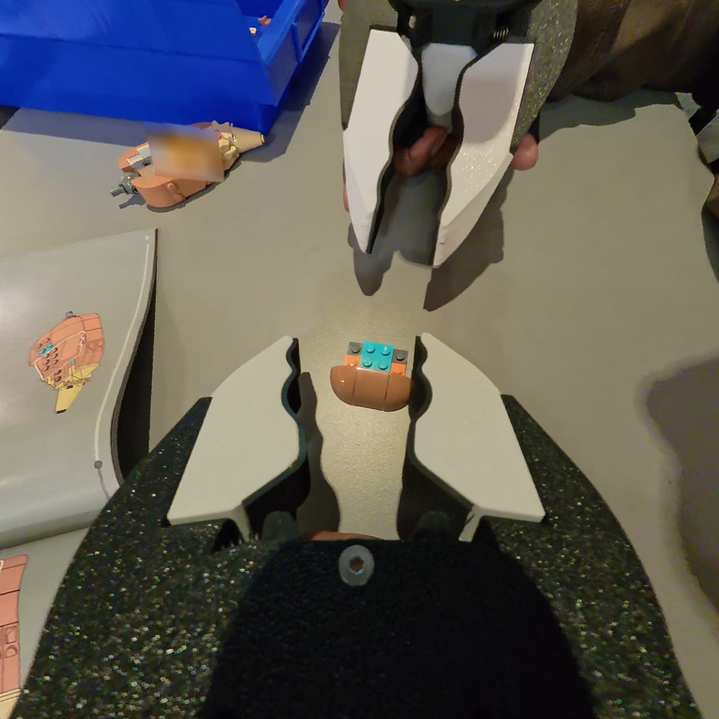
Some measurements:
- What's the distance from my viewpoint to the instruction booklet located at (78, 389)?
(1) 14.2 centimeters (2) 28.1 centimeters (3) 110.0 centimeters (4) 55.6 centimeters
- (1)
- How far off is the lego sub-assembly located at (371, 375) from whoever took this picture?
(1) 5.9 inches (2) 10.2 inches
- (1)
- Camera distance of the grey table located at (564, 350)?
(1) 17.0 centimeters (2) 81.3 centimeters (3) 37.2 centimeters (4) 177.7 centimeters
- (1)
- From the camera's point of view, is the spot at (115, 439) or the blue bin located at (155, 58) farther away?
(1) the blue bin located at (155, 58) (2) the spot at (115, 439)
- (1)
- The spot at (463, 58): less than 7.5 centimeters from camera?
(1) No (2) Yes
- (1)
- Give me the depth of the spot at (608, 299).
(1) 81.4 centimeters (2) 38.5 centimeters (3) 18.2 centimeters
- (3)
